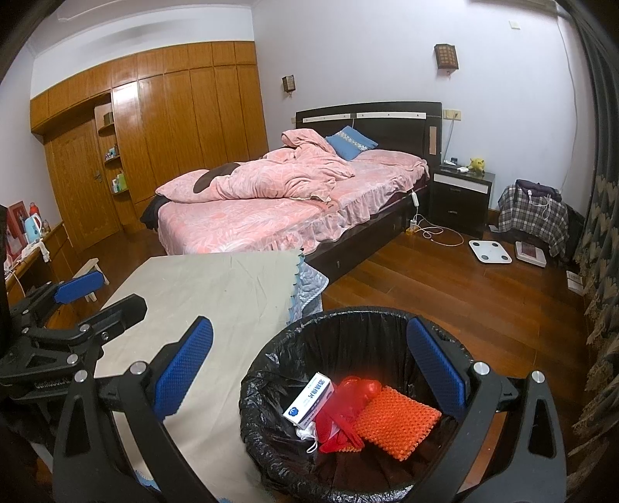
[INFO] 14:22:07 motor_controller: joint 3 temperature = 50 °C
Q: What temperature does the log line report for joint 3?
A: The log line reports 50 °C for joint 3.
Q: Estimate how far the desk located at 217,294 lies from point 127,140 in the physical scene. In mm, please. Number only.
A: 3065
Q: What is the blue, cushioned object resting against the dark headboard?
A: A pillow
Q: At what distance from the camera does point 265,411 appear? In mm, please. Number only.
A: 269
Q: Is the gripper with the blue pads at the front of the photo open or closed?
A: Open
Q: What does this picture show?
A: A bedroom with a pink-covered bed, wooden wardrobes and a wooden floor, with a black-lined trash bin in front of a gripper with blue pads.
